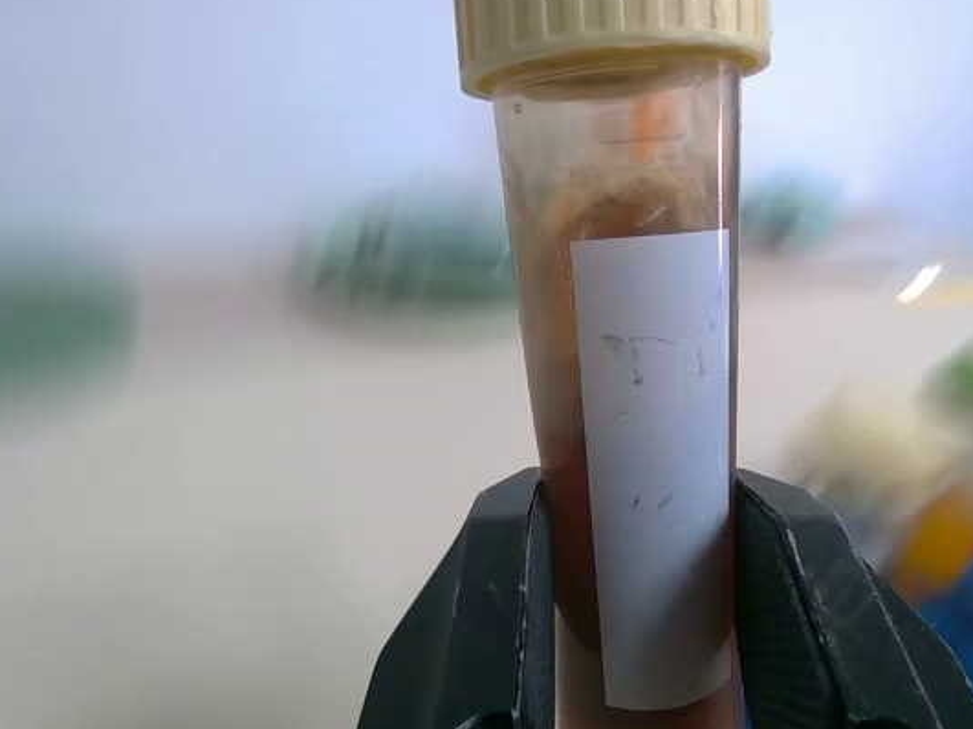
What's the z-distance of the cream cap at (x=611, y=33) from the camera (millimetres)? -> 64
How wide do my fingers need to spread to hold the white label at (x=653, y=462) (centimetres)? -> 1.6
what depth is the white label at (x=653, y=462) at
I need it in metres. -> 0.078
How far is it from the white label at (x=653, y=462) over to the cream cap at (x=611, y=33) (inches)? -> 1.6
